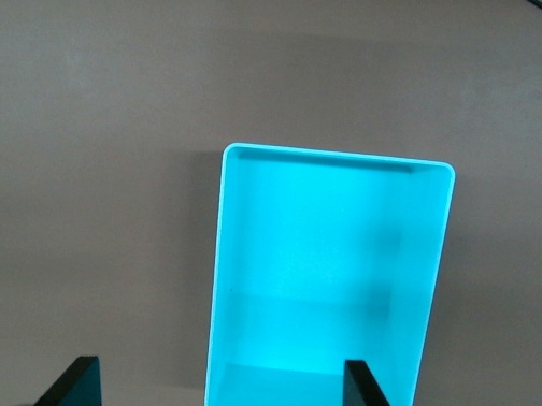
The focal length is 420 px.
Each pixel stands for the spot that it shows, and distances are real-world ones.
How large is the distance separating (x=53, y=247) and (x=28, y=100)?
0.19 meters

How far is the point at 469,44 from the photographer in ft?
1.67

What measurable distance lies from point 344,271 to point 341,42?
11.26 inches

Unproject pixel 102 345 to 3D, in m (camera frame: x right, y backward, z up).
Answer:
(-0.236, -0.566, -0.200)

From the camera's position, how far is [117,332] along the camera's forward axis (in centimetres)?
56.3

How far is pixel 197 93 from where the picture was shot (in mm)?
515

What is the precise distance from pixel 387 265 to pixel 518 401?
27.6cm

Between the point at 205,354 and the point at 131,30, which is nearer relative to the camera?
the point at 131,30

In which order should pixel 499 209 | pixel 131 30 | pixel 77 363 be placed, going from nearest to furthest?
pixel 77 363, pixel 131 30, pixel 499 209

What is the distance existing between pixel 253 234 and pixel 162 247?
121 mm

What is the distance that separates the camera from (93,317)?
55.9 cm

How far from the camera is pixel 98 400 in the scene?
0.473ft

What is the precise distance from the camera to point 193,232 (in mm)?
542

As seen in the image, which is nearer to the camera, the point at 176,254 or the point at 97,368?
the point at 97,368

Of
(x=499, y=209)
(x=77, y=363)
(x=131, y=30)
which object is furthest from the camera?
(x=499, y=209)

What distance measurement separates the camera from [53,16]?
1.638 ft

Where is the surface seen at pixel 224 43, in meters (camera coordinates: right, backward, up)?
(-0.057, -0.506, 0.193)

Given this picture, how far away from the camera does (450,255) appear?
21.64 inches

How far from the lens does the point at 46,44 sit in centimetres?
50.4

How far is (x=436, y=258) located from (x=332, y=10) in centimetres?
31.1

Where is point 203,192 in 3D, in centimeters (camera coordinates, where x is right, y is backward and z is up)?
(-8.7, -53.4, 1.3)

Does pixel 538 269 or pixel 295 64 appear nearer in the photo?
pixel 295 64

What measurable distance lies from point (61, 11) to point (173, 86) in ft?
0.53
